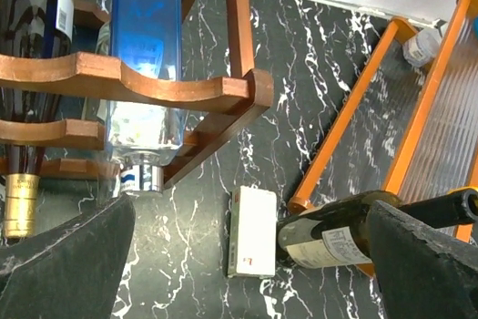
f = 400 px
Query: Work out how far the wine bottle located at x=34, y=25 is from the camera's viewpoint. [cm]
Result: around 40.7 centimeters
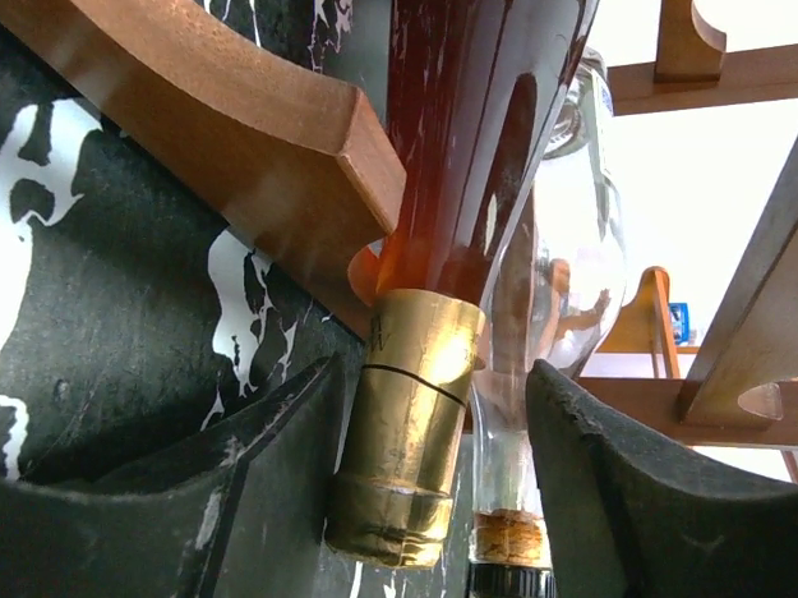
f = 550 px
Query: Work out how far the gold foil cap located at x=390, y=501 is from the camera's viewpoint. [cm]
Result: around 11.8 centimeters
